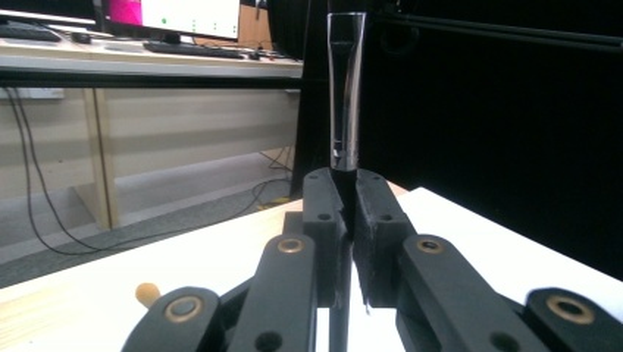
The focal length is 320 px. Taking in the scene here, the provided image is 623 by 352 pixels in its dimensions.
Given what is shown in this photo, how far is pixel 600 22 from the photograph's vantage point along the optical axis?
0.86 metres

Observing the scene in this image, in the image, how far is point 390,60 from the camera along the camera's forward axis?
1.41 m

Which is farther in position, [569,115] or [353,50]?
[569,115]

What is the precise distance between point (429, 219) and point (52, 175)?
4.197 ft

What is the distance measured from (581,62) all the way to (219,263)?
1.10 meters

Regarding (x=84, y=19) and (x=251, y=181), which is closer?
(x=84, y=19)

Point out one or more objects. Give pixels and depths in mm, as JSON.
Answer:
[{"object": "bright screen", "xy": [190, 16], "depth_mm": 1512}]

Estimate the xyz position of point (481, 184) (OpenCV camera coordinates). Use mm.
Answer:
(630, 31, 1183)

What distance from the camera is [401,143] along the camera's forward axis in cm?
142.0

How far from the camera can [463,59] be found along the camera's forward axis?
1.15m

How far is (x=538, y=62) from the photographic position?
971mm

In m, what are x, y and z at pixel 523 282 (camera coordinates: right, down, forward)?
(0.276, 0.139, 0.412)

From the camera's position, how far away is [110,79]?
32.62 inches

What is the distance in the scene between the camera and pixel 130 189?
160.4 cm

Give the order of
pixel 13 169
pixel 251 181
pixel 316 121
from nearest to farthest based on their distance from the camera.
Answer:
pixel 13 169 < pixel 316 121 < pixel 251 181

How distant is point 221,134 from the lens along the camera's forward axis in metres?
1.61

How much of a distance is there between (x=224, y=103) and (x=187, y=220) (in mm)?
608

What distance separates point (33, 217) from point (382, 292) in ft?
5.52
